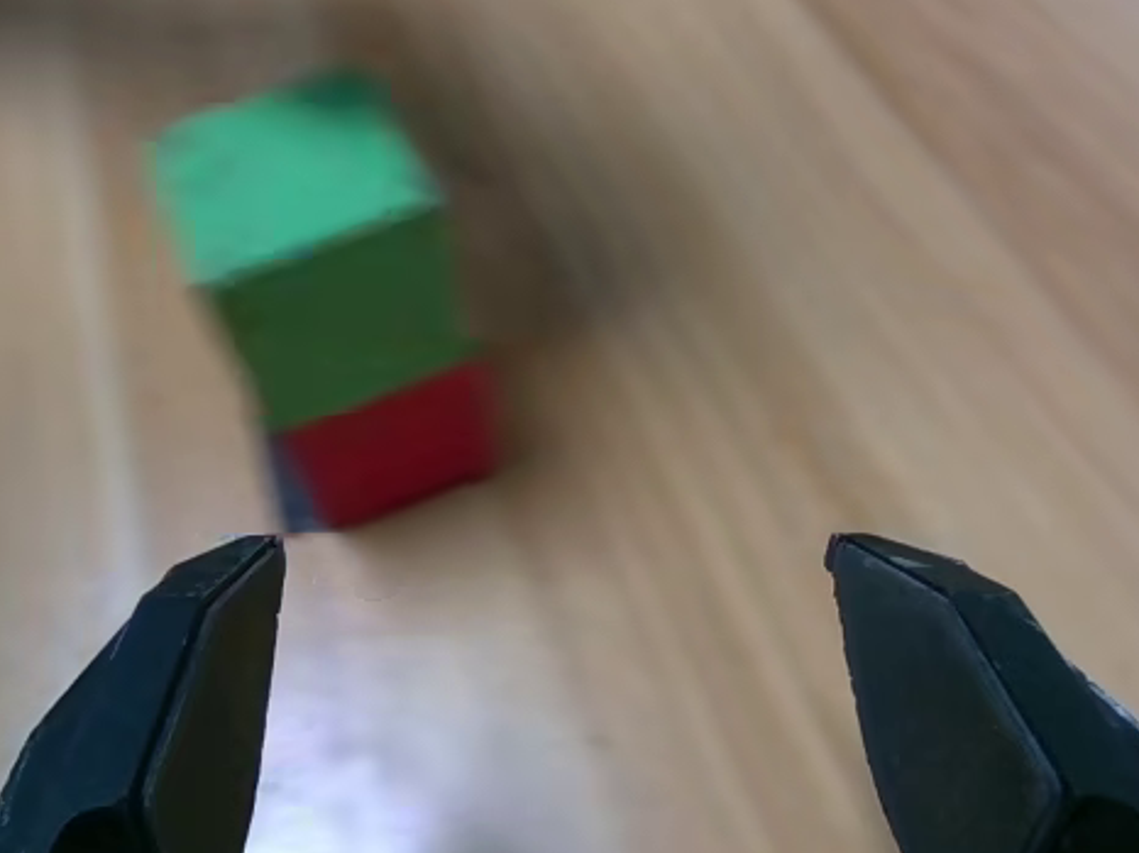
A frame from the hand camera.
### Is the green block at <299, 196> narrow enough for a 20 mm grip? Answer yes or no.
No.

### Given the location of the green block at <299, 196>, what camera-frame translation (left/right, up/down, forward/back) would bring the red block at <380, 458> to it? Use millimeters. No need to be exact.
9 mm to the left / 38 mm up / 43 mm back.

